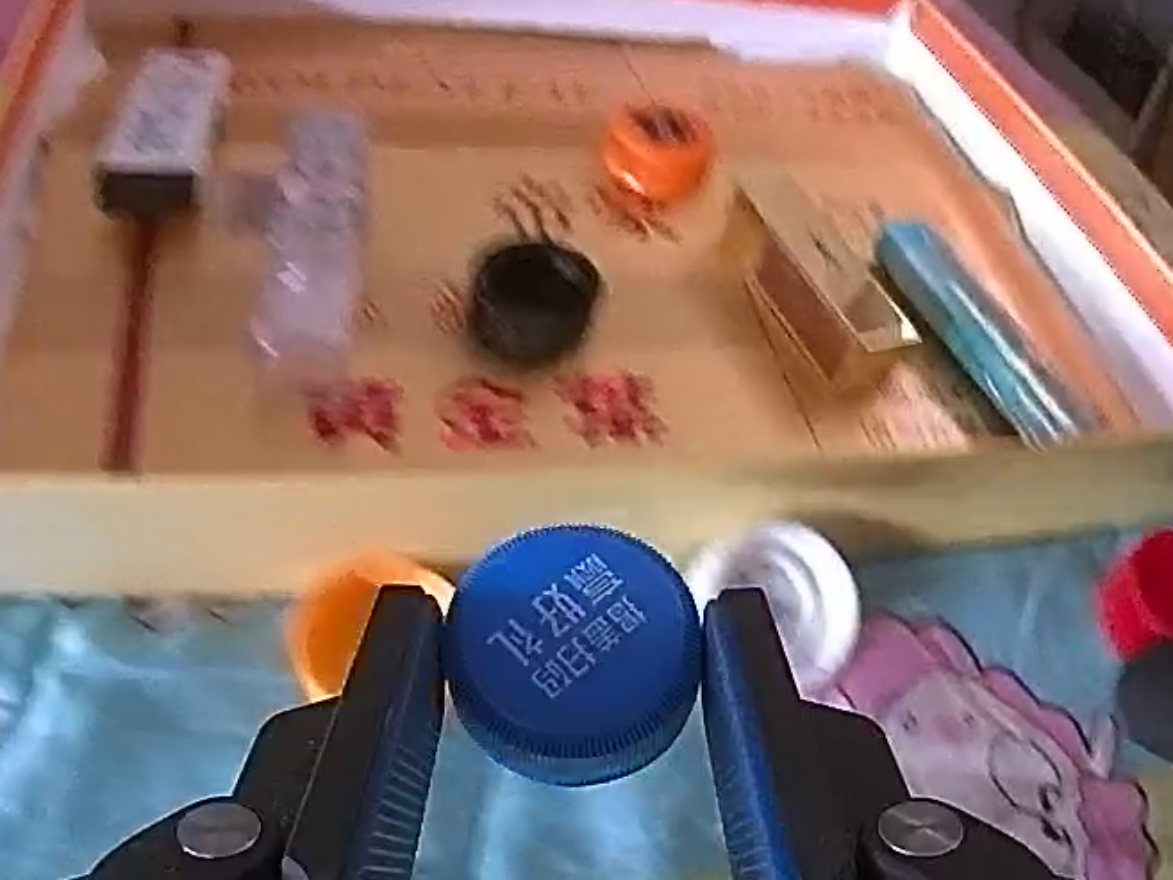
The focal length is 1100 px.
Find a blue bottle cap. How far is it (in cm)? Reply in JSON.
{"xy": [565, 636], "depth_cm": 11.8}
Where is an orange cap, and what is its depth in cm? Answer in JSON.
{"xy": [654, 145], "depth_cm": 29.4}
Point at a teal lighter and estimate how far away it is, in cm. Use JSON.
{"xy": [922, 265], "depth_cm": 28.3}
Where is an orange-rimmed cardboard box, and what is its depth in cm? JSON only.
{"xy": [88, 427], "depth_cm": 20.8}
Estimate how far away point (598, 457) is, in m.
0.23
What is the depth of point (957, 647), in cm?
20.5
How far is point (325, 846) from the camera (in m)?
0.08
